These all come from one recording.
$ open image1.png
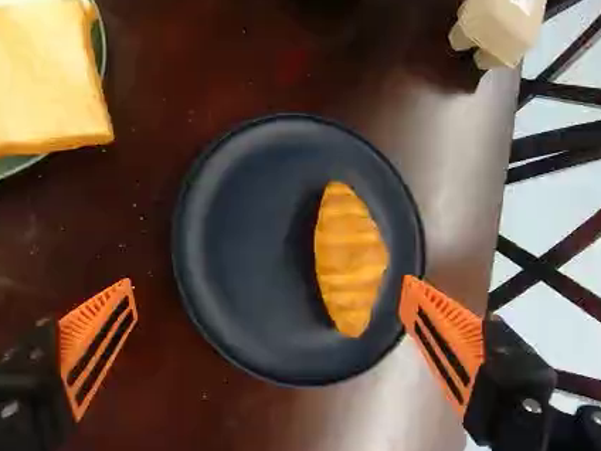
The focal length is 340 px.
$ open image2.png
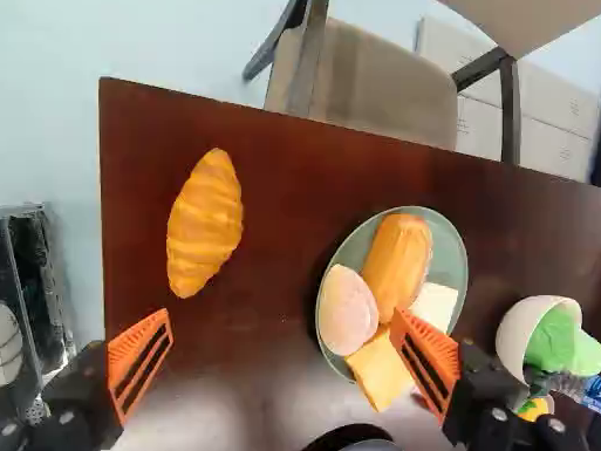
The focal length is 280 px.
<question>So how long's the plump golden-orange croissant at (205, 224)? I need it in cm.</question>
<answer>I'd say 12.5 centimetres.</answer>
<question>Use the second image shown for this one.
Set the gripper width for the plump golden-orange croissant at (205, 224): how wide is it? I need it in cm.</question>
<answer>Somewhere near 6.6 centimetres.</answer>
